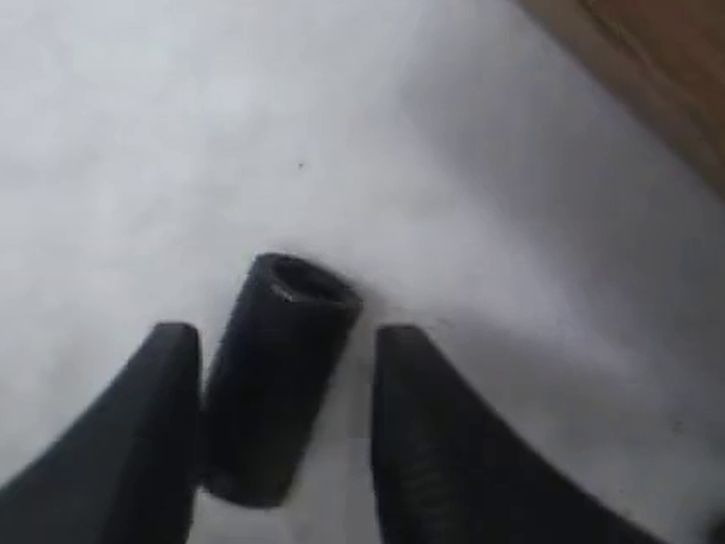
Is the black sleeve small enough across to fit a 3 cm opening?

Yes

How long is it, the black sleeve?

3.6 cm end to end.

